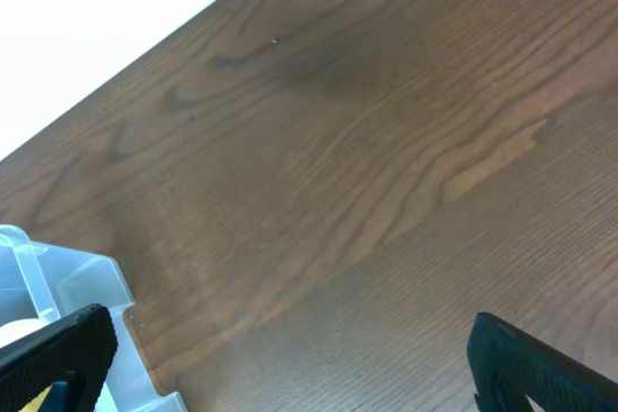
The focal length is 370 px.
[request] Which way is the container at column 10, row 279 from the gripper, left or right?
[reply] left
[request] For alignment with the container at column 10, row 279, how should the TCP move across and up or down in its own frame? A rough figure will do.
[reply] 28 centimeters to the left and 15 centimeters down
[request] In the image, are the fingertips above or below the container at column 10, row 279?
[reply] below
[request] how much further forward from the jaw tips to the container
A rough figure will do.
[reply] 23 centimeters
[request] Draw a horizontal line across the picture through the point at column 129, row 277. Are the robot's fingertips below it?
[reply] yes
